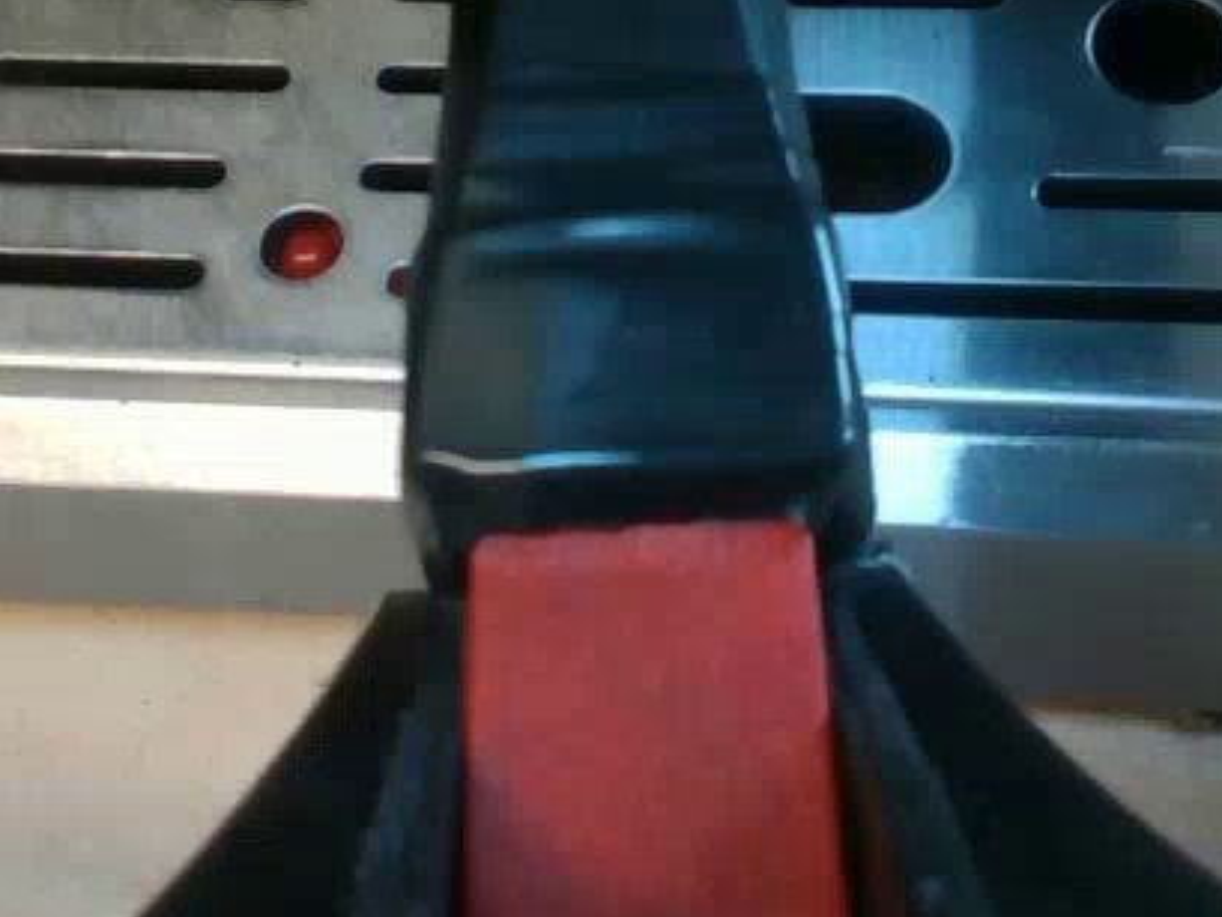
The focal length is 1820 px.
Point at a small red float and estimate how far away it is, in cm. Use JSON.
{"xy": [303, 243], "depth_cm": 23.9}
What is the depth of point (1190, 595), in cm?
21.8
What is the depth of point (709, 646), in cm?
9.3
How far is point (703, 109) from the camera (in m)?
0.112
